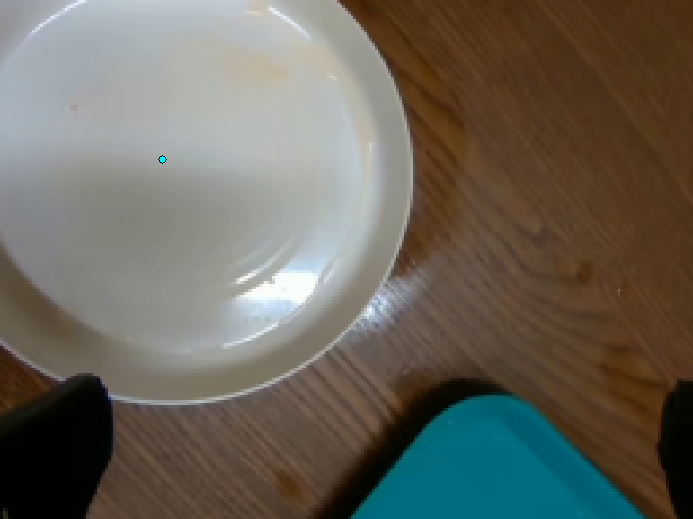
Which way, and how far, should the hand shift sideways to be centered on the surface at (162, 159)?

Left: 9.6 centimeters.

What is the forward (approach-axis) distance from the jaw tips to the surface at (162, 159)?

Around 15.7 centimeters.

